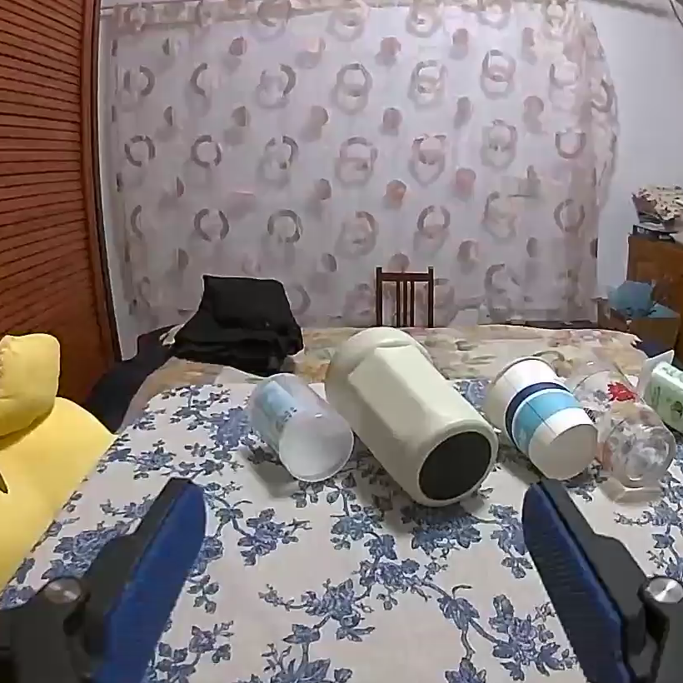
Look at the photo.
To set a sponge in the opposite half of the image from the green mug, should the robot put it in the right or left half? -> left
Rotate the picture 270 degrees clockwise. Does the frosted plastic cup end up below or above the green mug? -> below
